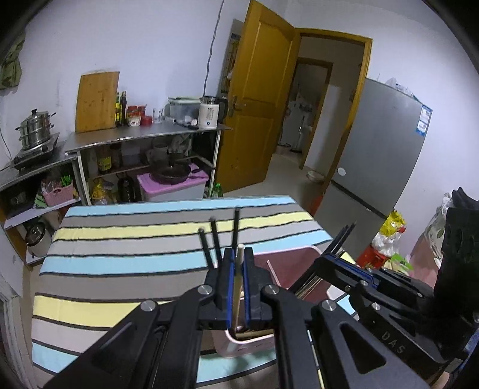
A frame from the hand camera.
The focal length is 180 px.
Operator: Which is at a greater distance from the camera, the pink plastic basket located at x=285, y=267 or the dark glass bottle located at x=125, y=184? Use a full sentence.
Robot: For the pink plastic basket located at x=285, y=267 versus the dark glass bottle located at x=125, y=184, the deeper object is the dark glass bottle.
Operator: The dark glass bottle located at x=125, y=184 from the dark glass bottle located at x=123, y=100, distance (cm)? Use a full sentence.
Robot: A straight line from the dark glass bottle located at x=125, y=184 to the dark glass bottle located at x=123, y=100 would be 66.3 cm long.
